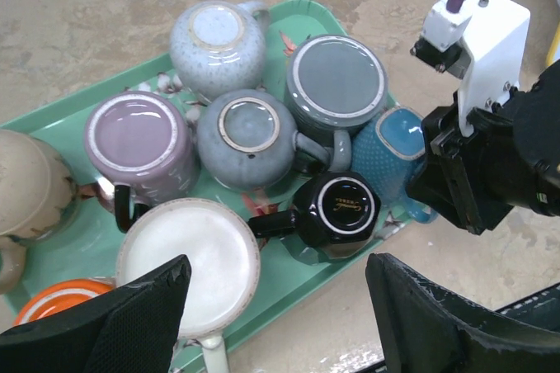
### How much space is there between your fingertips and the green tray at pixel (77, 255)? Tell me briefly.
approx 11.5 inches

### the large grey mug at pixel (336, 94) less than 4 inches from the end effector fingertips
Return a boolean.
False

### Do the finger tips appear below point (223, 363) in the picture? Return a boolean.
False.

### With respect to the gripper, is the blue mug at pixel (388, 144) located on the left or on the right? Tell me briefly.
Right, as far as I can tell.

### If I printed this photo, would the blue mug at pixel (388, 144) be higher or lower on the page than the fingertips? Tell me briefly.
The blue mug at pixel (388, 144) is higher in the photo.

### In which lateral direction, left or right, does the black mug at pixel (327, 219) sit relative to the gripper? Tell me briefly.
Right, no doubt.

